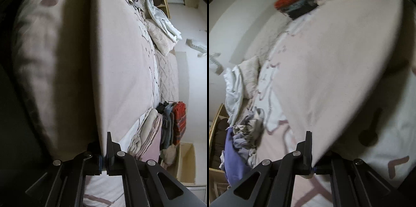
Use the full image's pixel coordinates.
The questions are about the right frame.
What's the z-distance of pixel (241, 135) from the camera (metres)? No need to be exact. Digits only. 0.30
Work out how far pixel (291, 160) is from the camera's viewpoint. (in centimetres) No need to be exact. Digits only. 7
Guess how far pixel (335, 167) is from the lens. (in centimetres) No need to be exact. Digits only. 6
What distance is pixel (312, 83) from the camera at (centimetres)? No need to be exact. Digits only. 16
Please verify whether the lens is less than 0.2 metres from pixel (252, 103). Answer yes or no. No.
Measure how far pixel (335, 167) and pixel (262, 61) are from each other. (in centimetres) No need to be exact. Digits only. 87
